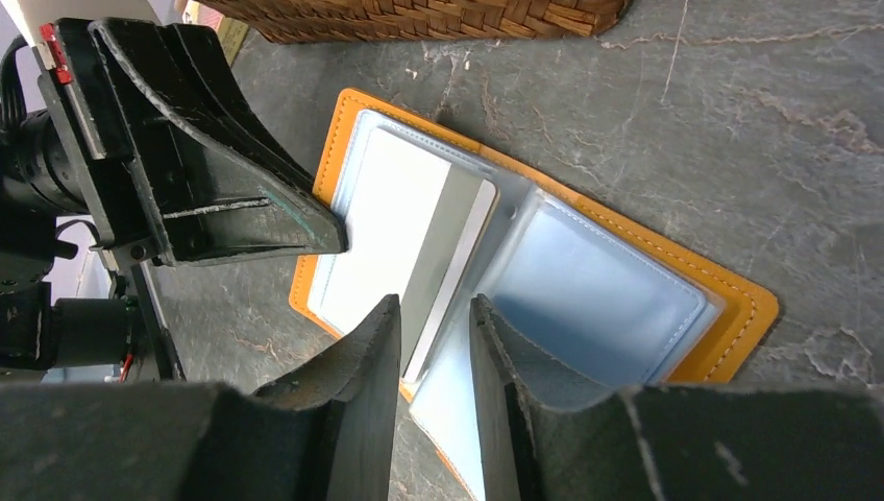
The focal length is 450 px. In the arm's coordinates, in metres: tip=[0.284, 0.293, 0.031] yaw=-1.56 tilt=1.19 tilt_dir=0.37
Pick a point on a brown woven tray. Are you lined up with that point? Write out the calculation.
Brown woven tray: at (290, 21)
Going straight down, the gripper lands at: (450, 303)
Offset right in the image ~ -0.099 m
Offset up in the image ~ 0.151 m
Image right, in the arm's axes = (cos(yaw), sin(yaw)) = (cos(-1.56), sin(-1.56)) = (0.011, -1.000)
Image up, in the arm's axes = (-sin(yaw), cos(yaw)) = (1.000, 0.011)
Move = offset right * image right + offset up * image up = -0.099 * (0.011, -1.000) + 0.151 * (1.000, 0.011) = (0.150, 0.101) m
Target = tip + move = (0.284, 0.293) + (0.150, 0.101) = (0.434, 0.394) m
Distance to move = sqrt(0.150**2 + 0.101**2) = 0.181 m
Lined up (within 0.02 m)? 0.181 >= 0.02, so no
